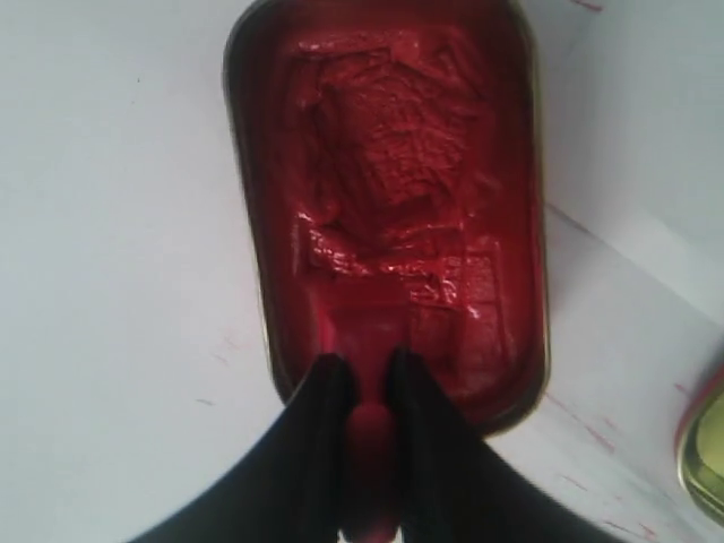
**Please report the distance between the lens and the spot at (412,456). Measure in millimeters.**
Around 86 millimeters

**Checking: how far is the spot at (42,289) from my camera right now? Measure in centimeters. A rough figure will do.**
Around 20 centimeters

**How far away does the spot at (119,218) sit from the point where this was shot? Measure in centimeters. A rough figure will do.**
Around 19 centimeters

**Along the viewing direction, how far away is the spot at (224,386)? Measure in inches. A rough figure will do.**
Around 8 inches

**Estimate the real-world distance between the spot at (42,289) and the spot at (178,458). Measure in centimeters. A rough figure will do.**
Around 8 centimeters

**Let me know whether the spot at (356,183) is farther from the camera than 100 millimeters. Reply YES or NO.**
YES

